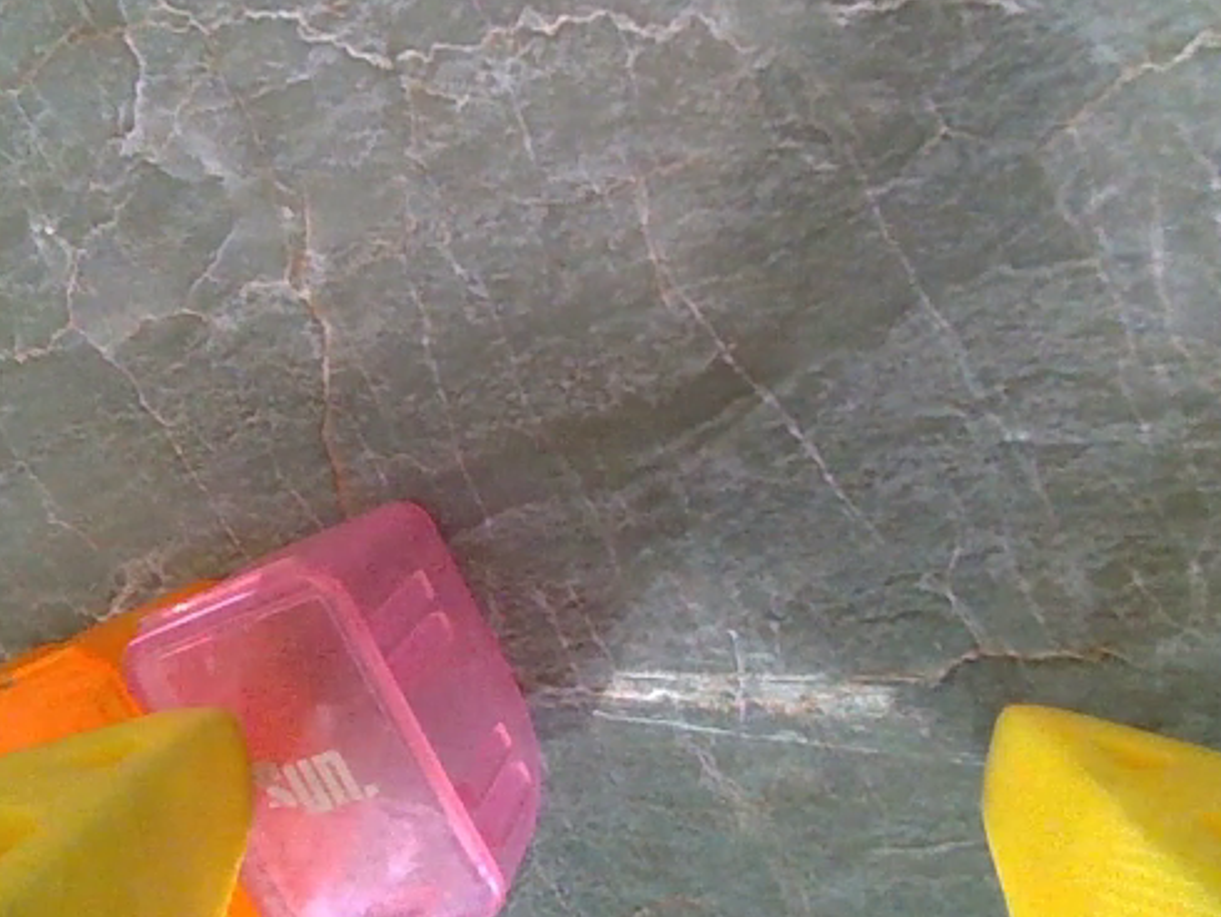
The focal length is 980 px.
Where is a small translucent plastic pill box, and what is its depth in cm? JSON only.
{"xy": [352, 656], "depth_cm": 8.8}
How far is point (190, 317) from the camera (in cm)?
11.0
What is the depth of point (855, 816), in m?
0.104
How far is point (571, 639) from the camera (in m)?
0.108
